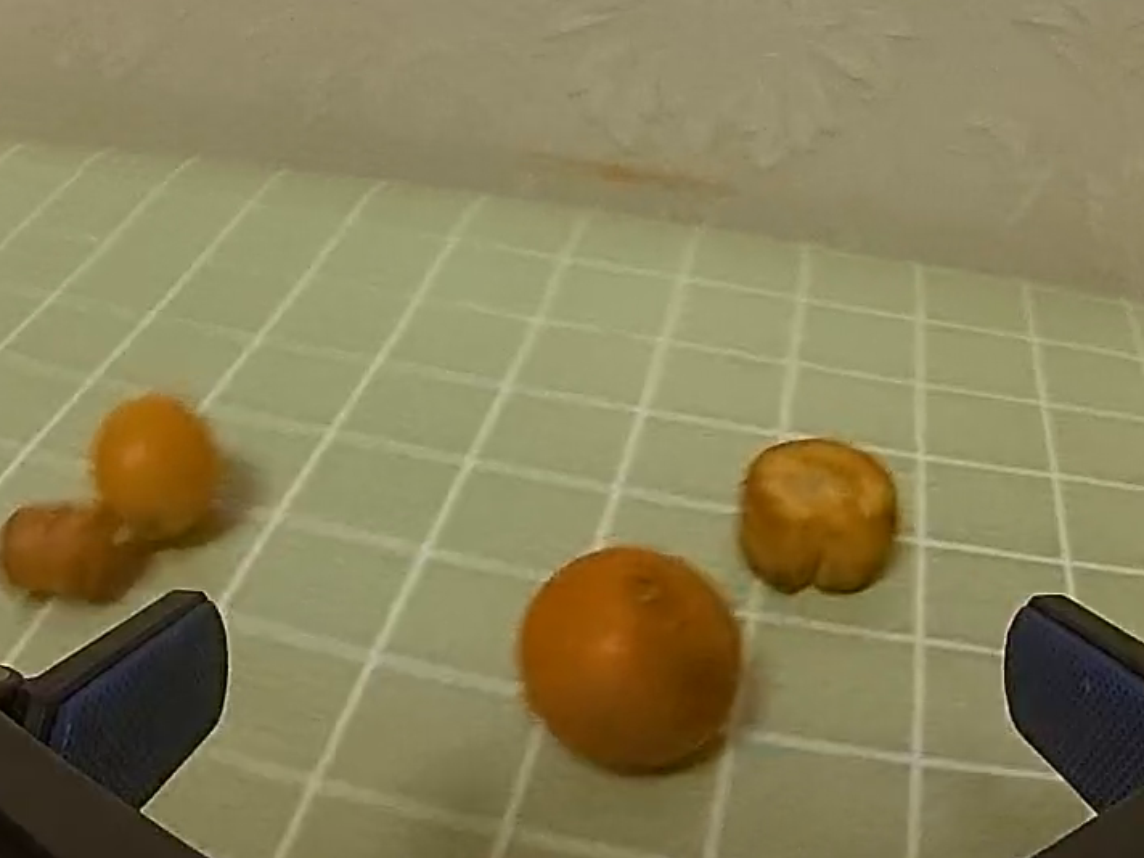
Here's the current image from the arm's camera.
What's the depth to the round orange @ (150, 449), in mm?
258 millimetres
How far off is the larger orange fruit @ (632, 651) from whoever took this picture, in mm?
211 millimetres
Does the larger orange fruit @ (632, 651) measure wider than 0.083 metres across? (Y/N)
N
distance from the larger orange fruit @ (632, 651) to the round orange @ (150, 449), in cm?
12.2 centimetres
